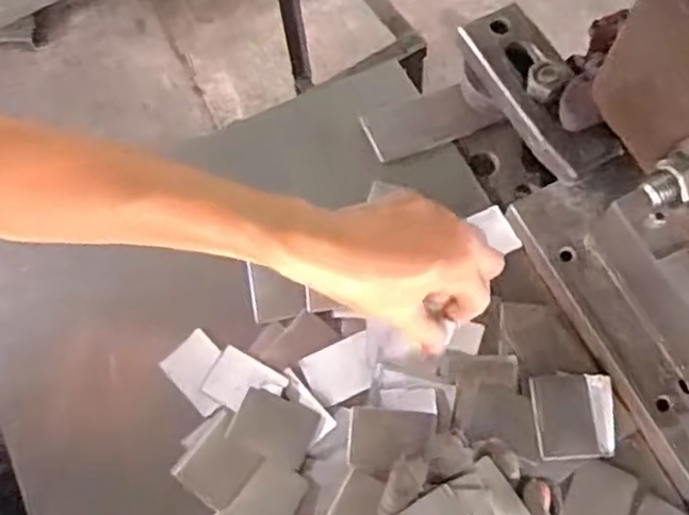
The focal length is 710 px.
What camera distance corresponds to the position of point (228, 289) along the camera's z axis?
46.7 centimetres

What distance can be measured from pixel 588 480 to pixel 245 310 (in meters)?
0.238

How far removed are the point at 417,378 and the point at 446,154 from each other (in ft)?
0.536

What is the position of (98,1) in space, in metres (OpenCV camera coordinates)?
(-0.542, -0.564, 1.567)

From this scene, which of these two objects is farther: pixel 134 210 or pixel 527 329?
pixel 527 329

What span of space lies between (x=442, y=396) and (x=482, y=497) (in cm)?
6.9

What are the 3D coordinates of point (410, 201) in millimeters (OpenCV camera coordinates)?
(36, -30, 384)

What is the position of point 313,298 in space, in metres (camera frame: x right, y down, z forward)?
(-0.020, 0.027, 0.463)

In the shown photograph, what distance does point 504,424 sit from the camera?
42.8 centimetres

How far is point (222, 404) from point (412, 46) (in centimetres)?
53.1

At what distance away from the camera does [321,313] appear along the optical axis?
1.503 ft

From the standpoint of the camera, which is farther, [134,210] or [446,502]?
[446,502]

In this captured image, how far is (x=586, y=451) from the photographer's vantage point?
1.389 feet

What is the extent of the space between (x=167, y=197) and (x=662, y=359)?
0.302 meters

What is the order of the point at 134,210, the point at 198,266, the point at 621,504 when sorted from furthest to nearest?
the point at 198,266 > the point at 621,504 > the point at 134,210

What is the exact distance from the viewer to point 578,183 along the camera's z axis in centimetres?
46.8

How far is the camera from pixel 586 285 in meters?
0.447

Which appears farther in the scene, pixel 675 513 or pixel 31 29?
pixel 31 29

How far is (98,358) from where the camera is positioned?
1.518 ft

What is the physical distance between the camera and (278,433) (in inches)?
16.83

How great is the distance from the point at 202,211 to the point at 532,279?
0.236m

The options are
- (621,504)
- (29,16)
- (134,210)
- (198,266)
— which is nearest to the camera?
(134,210)

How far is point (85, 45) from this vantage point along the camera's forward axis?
1.522 metres
